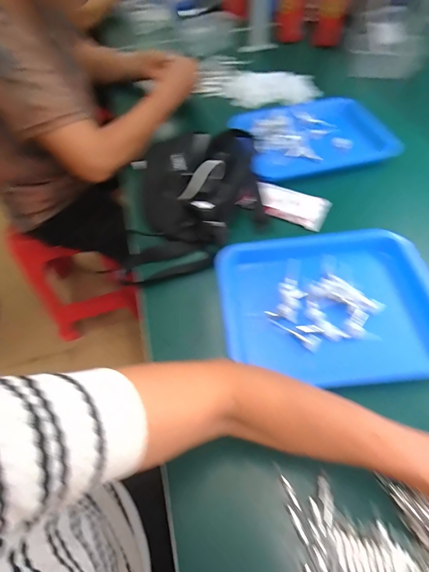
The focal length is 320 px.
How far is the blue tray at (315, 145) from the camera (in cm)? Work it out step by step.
Edge pixels: (253, 169), (400, 140)
Actual span ≈ 31.0 cm
Apparent span = √((400 - 253)² + (169 - 140)²) = 150 px
Distance = focal length × actual span / apparent span = 320 × 31.0 / 150 = 66.1 cm
